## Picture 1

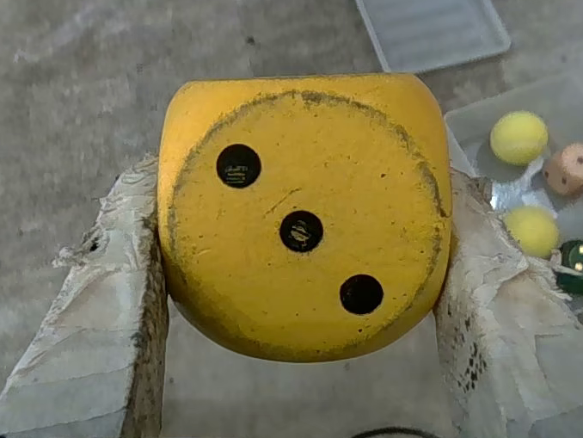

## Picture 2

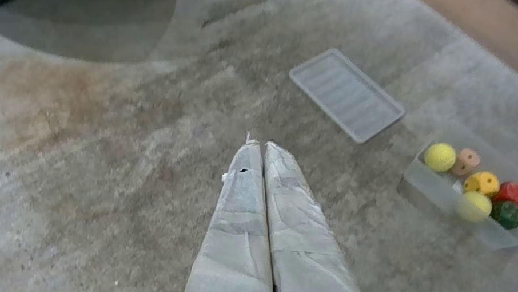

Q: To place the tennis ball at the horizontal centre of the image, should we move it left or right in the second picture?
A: left
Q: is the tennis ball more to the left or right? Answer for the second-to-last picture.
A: right
